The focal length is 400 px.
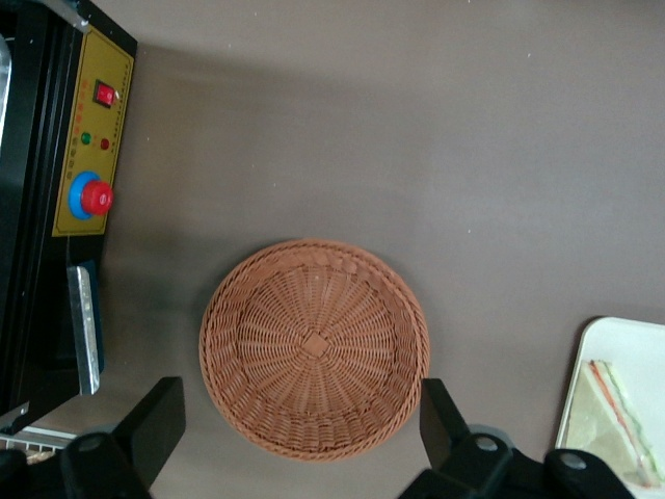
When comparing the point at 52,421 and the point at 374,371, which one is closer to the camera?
the point at 374,371

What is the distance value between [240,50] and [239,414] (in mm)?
481

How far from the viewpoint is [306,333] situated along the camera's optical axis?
54.5cm

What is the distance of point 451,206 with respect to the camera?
0.535 meters

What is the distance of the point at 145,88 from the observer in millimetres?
536

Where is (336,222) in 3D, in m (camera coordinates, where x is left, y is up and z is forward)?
(-0.001, 0.043, 0.544)

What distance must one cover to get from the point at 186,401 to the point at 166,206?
282mm

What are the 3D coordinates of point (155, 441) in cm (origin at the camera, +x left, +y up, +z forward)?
(5.6, -5.8, 12.4)

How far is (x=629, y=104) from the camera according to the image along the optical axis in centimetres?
51.3

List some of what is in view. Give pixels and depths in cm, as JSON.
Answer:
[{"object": "sandwich", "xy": [619, 420], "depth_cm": 55.0}, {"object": "basket", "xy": [313, 312], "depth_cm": 54.2}]

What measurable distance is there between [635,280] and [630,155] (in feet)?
0.541

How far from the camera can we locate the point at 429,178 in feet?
1.748

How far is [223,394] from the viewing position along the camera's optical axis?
1.746 feet

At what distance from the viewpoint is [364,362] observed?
1.796ft

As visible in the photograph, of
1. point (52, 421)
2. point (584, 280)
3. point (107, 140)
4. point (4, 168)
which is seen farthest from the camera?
point (52, 421)

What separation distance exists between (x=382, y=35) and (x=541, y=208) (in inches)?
12.07

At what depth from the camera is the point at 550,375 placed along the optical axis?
55.6cm
